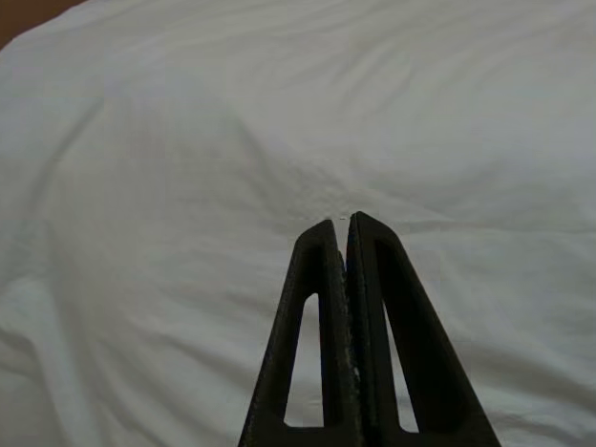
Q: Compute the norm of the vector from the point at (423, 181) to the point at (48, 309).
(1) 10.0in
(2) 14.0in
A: (2)
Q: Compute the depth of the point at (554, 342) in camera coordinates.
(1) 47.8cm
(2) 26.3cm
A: (1)
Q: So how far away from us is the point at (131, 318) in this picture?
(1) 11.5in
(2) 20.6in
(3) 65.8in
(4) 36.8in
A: (2)
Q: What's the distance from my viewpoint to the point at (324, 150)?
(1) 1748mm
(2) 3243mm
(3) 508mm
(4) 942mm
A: (3)
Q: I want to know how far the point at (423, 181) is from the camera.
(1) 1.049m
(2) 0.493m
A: (2)
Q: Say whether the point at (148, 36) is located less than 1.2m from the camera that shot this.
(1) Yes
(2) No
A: (1)
